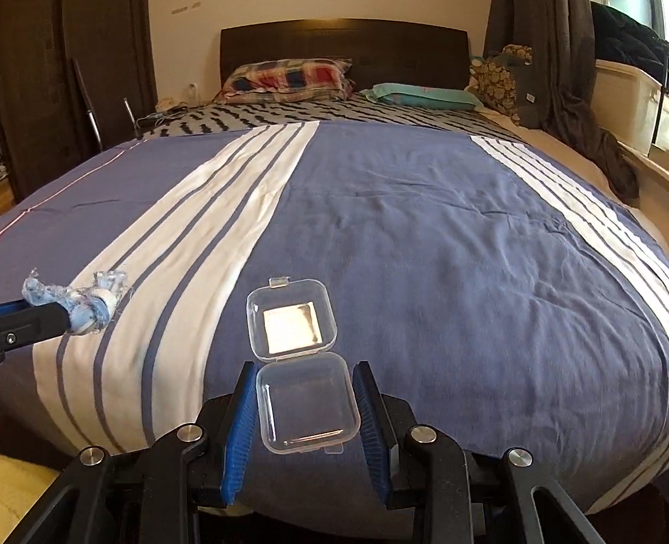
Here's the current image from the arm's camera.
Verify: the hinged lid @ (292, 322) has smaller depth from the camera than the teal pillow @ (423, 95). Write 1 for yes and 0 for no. 1
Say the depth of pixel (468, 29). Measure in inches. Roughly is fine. 57in
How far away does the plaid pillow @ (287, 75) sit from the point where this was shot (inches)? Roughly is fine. 55in
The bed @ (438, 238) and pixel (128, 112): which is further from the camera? pixel (128, 112)
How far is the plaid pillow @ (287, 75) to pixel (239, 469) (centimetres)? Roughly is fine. 167cm
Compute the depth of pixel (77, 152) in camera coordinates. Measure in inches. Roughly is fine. 50in
